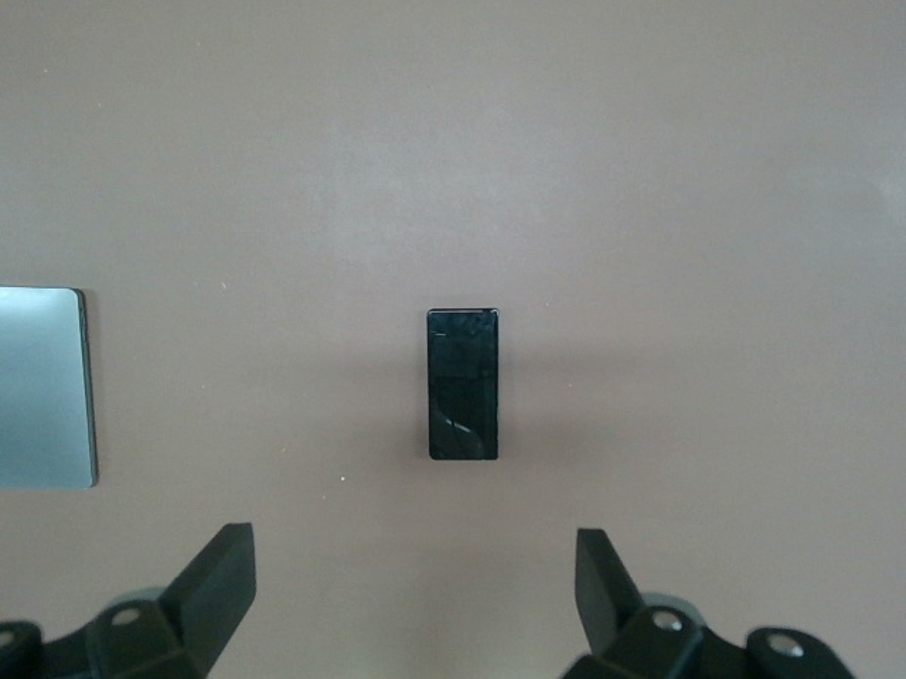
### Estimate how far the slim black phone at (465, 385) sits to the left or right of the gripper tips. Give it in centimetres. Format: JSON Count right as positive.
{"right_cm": 2.3}

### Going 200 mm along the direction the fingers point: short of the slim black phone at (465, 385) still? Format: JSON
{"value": true}

